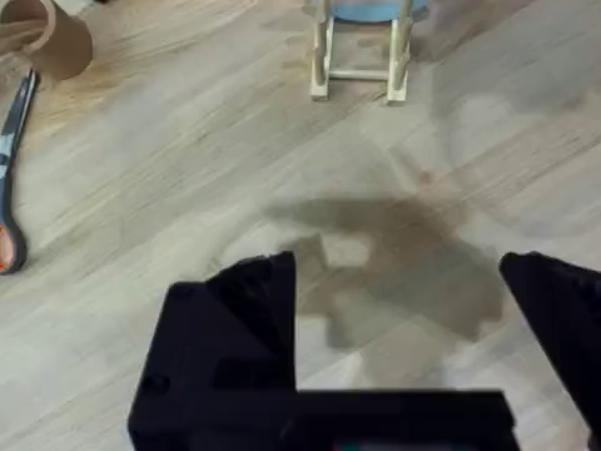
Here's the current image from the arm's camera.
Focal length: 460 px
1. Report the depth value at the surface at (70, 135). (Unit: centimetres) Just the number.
43.4
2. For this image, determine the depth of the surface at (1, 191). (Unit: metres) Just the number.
0.427
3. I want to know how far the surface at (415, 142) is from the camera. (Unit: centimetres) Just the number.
40.8
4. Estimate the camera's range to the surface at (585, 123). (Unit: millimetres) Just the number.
398
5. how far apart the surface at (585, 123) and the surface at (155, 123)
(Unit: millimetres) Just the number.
384
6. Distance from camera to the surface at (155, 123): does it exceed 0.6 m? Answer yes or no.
No.
